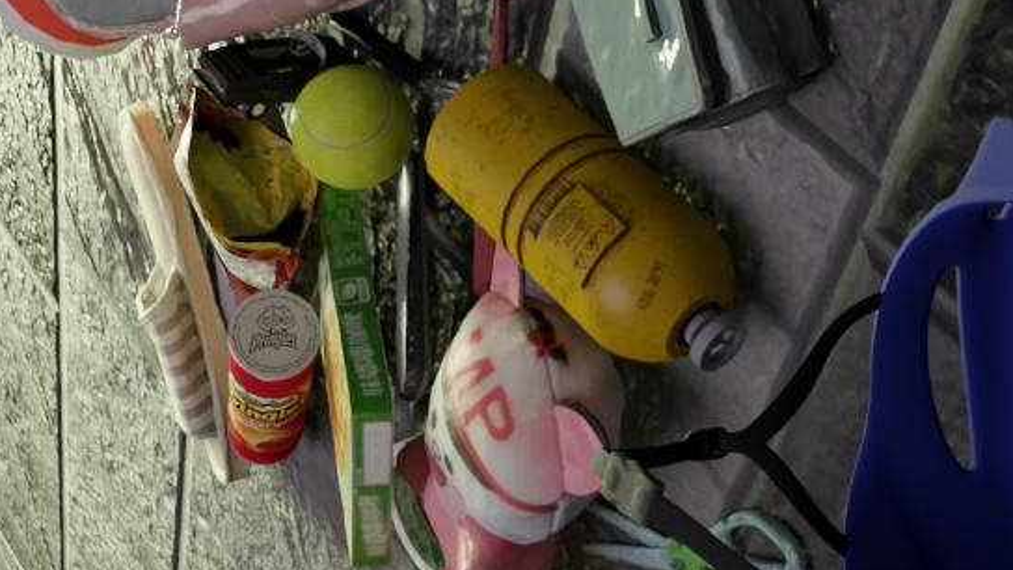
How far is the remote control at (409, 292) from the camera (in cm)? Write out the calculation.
Edge pixels: (412, 153), (412, 401)
True span across the view ≈ 12.8 cm
Span in the image = 401 - 153 = 248 px
Focal length ≈ 1710 px
Depth = focal length × true span / span in the image = 1710 × 12.8 / 248 = 88.3 cm
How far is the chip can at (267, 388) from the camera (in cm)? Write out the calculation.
Edge pixels: (271, 290), (271, 464)
True span across the view ≈ 10.7 cm
Span in the image = 464 - 290 = 174 px
Depth = focal length × true span / span in the image = 1710 × 10.7 / 174 = 105.2 cm
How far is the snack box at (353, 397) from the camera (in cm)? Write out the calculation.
Edge pixels: (329, 186), (380, 565)
True span across the view ≈ 21.1 cm
Span in the image = √((380 - 329)² + (565 - 186)²) = 382 px
Depth = focal length × true span / span in the image = 1710 × 21.1 / 382 = 94.5 cm
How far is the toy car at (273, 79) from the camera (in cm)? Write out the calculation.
Edge pixels: (199, 88), (354, 55)
True span across the view ≈ 8.5 cm
Span in the image = √((354 - 199)² + (88 - 55)²) = 158 px
Depth = focal length × true span / span in the image = 1710 × 8.5 / 158 = 92.0 cm
